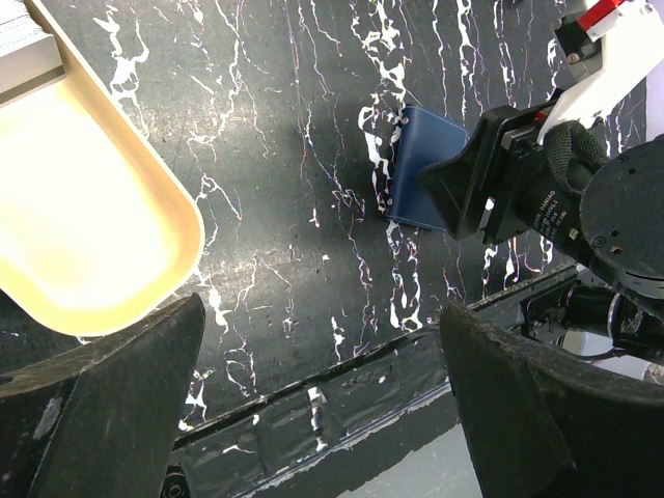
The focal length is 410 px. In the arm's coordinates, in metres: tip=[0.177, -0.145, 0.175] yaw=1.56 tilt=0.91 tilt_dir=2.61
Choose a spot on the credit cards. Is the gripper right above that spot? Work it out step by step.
Credit cards: at (21, 52)
Spot straight below the gripper: (197, 255)
Offset right in the image ≈ -0.090 m
Offset up in the image ≈ 0.104 m
Image right, in the arm's axes = (cos(yaw), sin(yaw)) = (cos(1.56), sin(1.56)) = (0.011, 1.000)
Image up, in the arm's axes = (-sin(yaw), cos(yaw)) = (-1.000, 0.011)
Move = offset right × image right + offset up × image up = -0.090 × (0.011, 1.000) + 0.104 × (-1.000, 0.011) = (-0.105, -0.089) m
Target = tip + move = (0.177, -0.145) + (-0.105, -0.089) = (0.072, -0.234) m
Length of the move = √((-0.105)² + (-0.089)²) = 0.138 m
Lined up (within 0.02 m)? 0.138 ≥ 0.02, so no
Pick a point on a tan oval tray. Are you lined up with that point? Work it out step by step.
Tan oval tray: at (93, 228)
Spot straight below the gripper: (197, 255)
Offset right in the image ≈ -0.063 m
Offset up in the image ≈ 0.020 m
Image right, in the arm's axes = (cos(yaw), sin(yaw)) = (cos(1.56), sin(1.56)) = (0.011, 1.000)
Image up, in the arm's axes = (-sin(yaw), cos(yaw)) = (-1.000, 0.011)
Move = offset right × image right + offset up × image up = -0.063 × (0.011, 1.000) + 0.020 × (-1.000, 0.011) = (-0.021, -0.063) m
Target = tip + move = (0.177, -0.145) + (-0.021, -0.063) = (0.156, -0.208) m
Length of the move = √((-0.021)² + (-0.063)²) = 0.066 m
Lined up (within 0.02 m)? 0.066 ≥ 0.02, so no
